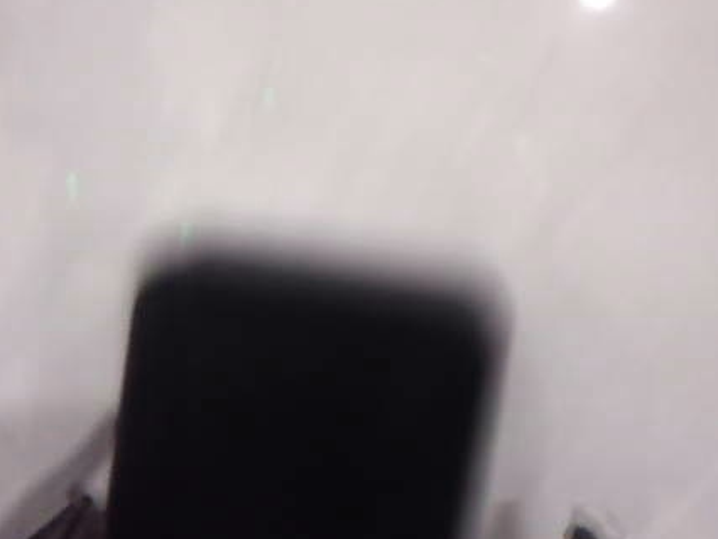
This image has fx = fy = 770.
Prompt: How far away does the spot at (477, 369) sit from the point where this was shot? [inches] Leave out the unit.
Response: 5.3

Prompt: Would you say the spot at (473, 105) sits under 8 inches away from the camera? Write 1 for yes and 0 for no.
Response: 1

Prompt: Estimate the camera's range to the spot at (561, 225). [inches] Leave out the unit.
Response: 5.0

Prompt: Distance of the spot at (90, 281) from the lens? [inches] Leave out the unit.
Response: 5.6

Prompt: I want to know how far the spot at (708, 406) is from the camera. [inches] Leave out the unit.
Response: 5.1

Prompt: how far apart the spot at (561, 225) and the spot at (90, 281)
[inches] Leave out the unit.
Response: 3.3

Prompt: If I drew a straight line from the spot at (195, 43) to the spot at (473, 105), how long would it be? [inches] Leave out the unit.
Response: 1.9

